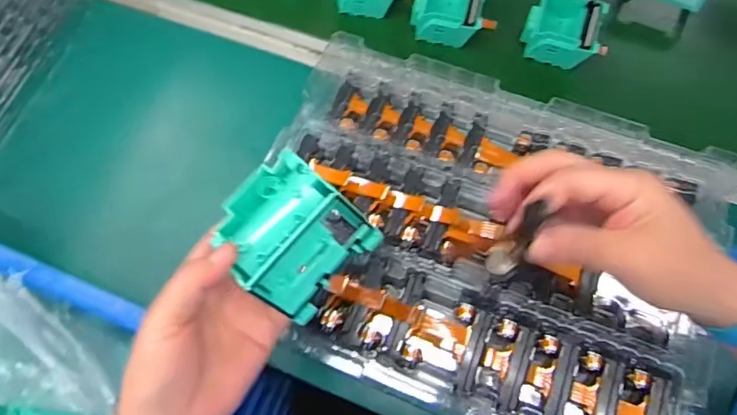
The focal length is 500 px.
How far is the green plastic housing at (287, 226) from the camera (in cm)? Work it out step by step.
Edge pixels: (240, 185), (335, 273)
Physical size ≈ 7.6 cm
Size in the image = √((335 - 240)² + (273 - 185)²) = 129 px
Depth = focal length · physical size / size in the image = 500 · 7.6 / 129 = 29.5 cm
